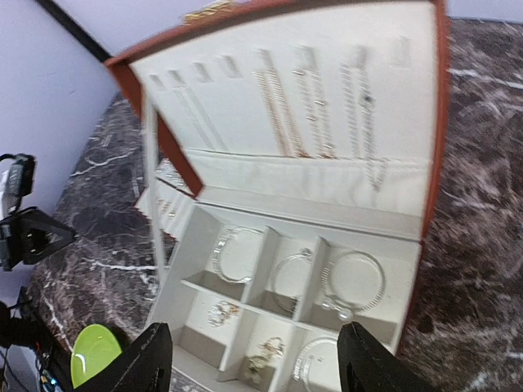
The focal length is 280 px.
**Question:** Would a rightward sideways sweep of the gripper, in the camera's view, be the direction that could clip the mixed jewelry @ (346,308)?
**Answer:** yes

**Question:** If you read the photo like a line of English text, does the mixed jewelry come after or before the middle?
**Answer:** after

